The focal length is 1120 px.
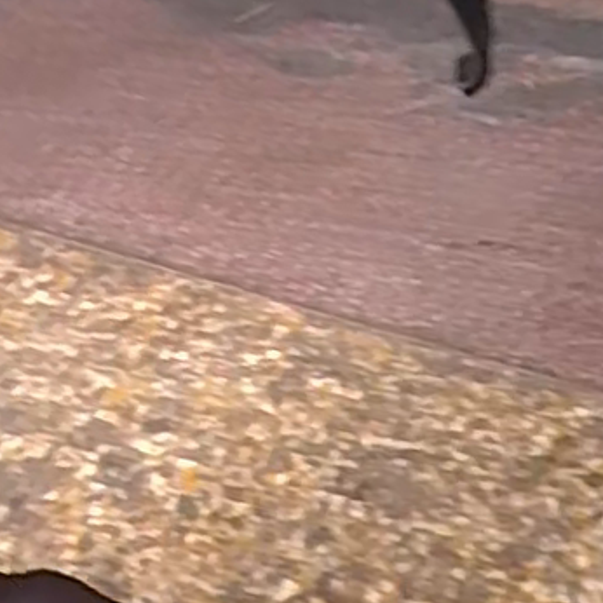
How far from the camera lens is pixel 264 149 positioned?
1255mm

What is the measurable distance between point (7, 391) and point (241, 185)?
1.161 feet

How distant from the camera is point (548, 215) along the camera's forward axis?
3.722ft

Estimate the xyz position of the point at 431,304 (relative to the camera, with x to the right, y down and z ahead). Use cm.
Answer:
(12.0, 0.2, 103.6)

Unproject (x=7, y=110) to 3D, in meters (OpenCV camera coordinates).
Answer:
(-0.365, -0.237, 1.380)

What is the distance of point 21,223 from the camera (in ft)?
3.932

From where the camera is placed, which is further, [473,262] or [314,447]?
[473,262]

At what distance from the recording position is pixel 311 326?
3.338ft

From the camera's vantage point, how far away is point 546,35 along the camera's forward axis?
1.456m

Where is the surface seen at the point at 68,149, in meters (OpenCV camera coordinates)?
(-0.271, -0.178, 1.297)

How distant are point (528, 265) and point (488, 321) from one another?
89 millimetres

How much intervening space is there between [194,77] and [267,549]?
2.511 feet

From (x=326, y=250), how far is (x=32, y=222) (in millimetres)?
327

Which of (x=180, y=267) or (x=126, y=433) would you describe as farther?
(x=180, y=267)

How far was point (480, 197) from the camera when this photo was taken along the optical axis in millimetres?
1170

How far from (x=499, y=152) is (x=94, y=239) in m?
0.453

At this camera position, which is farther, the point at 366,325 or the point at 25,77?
the point at 25,77

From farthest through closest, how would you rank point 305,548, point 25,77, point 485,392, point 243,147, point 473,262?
point 25,77 → point 243,147 → point 473,262 → point 485,392 → point 305,548

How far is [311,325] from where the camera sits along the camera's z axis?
1021 millimetres

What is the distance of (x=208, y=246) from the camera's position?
44.85 inches

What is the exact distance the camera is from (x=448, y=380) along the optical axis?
0.963 metres

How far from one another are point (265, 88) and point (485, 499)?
0.683m

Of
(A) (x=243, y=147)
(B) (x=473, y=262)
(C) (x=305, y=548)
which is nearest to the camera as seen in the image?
(C) (x=305, y=548)
